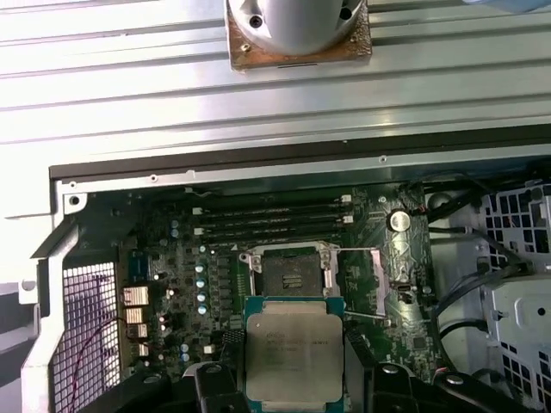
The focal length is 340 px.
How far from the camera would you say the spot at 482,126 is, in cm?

It's roughly 37.2 cm from the lens.

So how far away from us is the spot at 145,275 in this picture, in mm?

It's 345 mm away.

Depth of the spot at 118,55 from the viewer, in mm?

Roughly 391 mm from the viewpoint.

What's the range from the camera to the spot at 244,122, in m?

The camera is 0.382 m from the spot at 244,122.

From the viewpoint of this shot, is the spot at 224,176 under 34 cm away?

yep

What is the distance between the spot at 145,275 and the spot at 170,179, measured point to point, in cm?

About 17.8 cm.

